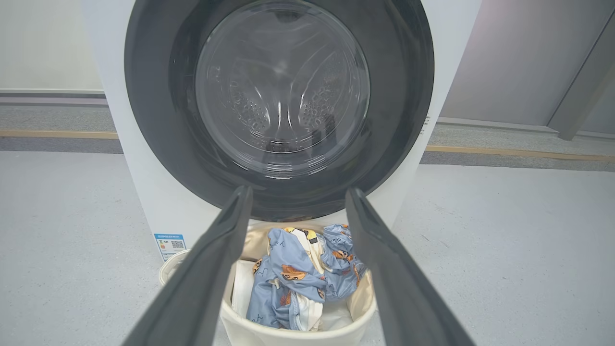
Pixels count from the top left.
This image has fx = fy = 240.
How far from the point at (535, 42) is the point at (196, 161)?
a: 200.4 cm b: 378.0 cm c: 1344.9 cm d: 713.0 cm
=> a
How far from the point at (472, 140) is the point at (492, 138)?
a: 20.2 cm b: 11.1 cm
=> a
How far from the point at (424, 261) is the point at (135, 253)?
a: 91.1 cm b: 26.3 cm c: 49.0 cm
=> a
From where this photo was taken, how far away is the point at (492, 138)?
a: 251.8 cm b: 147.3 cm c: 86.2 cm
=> b
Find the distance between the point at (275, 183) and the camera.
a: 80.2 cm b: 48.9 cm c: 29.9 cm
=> b
